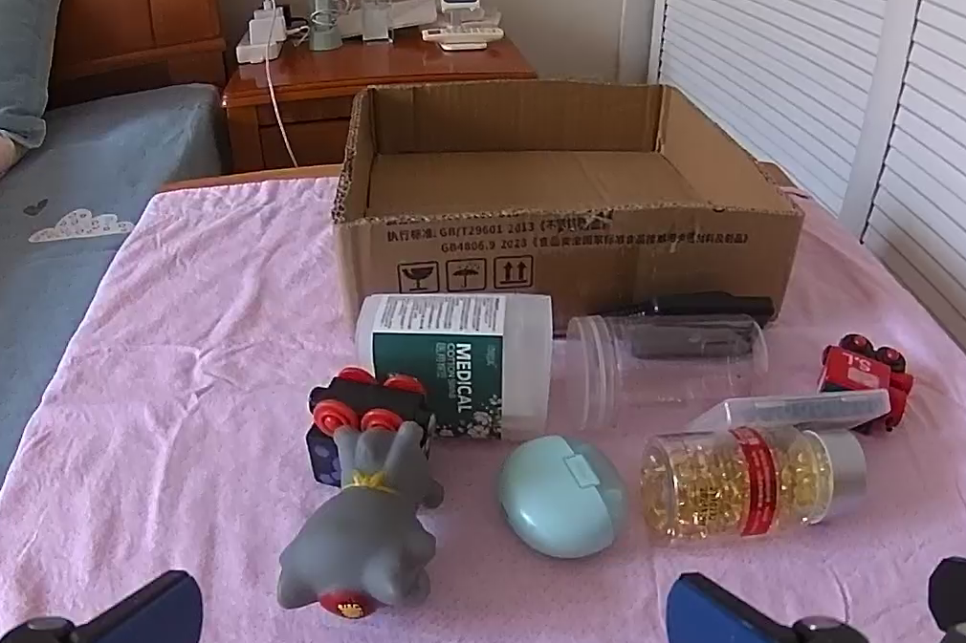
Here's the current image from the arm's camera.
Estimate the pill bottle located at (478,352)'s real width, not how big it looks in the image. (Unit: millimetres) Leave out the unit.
80
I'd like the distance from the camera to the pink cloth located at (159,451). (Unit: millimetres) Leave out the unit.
339
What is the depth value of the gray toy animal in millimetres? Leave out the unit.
242
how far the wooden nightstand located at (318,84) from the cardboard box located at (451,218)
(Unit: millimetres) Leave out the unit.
768
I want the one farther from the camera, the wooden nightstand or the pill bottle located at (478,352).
wooden nightstand
